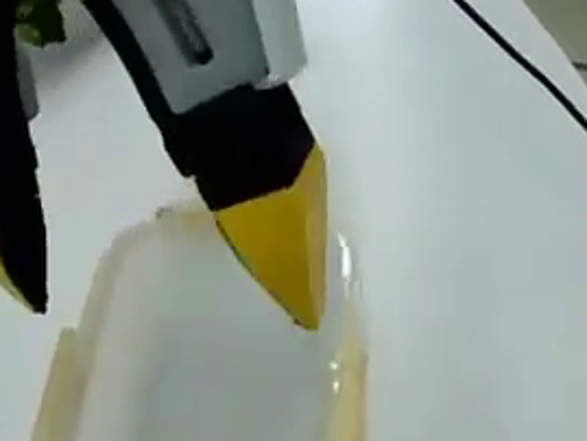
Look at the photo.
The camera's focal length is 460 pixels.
white table position in the image: column 526, row 339
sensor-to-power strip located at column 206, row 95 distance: No power strip visible
sensor-to-surface at column 293, row 363 distance: 219 millimeters
